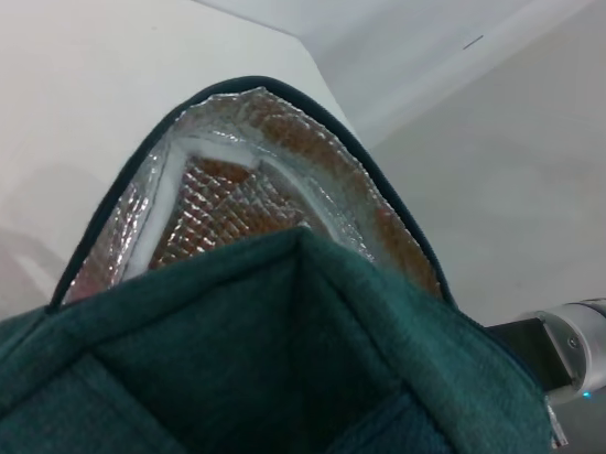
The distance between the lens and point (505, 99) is 4.8 feet.
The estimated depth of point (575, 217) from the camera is 4.8 feet.
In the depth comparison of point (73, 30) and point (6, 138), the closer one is point (6, 138).
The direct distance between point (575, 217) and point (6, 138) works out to 4.4 feet.
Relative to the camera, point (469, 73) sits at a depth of 4.6 feet.
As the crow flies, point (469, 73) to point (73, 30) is 3.5 feet.
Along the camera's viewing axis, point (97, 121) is 1.4 feet out.
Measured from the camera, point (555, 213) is 4.9 feet away.
